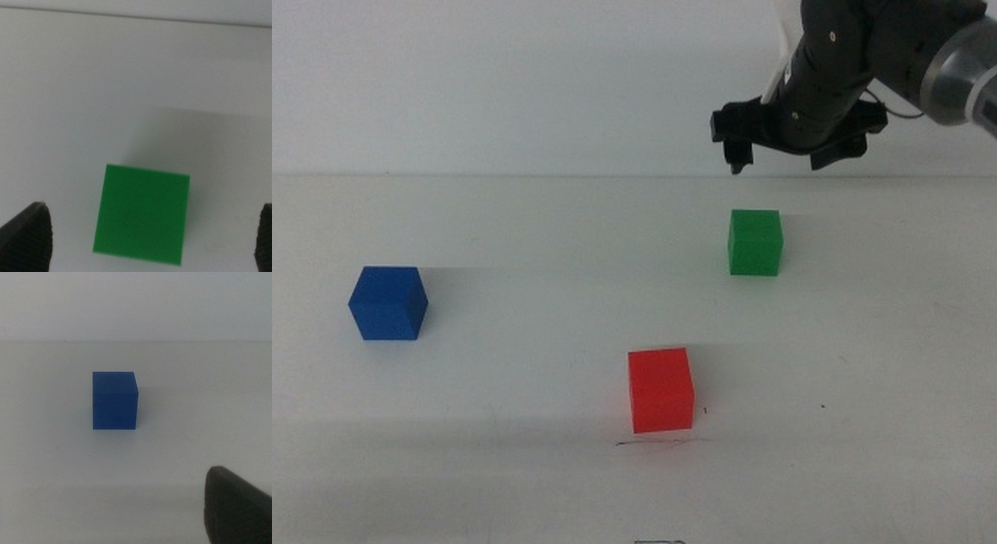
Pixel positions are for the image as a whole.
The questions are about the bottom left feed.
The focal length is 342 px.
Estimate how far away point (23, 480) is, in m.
0.33
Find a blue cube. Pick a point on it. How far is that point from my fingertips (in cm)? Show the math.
Where the fingertips would meet: pixel (104, 497), depth ~ 11.9 cm
Blue cube: pixel (116, 400), depth ~ 37.2 cm
Ahead = object depth - fingertip depth = 37.2 - 11.9 = 25.3 cm
Right of the fingertips ~ 2.1 cm
Down from the fingertips ~ -3.9 cm
Straight-line distance = sqrt(ahead**2 + right**2 + down**2) = sqrt(25.3**2 + 2.1**2 + (-3.9)**2) = 25.7 cm
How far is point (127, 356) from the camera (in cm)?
57.9
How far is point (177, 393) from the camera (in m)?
0.47
